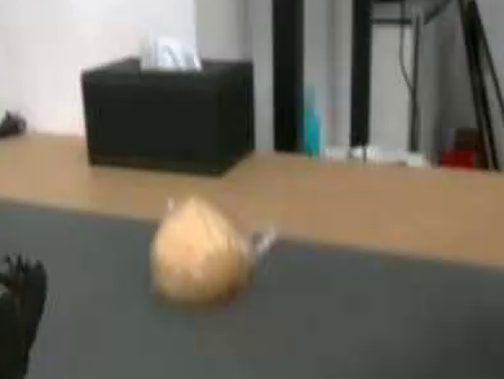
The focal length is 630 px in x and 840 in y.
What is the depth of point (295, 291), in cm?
53.8
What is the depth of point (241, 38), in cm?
104.1
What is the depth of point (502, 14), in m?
2.83
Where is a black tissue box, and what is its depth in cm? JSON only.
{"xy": [159, 119], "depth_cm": 81.2}
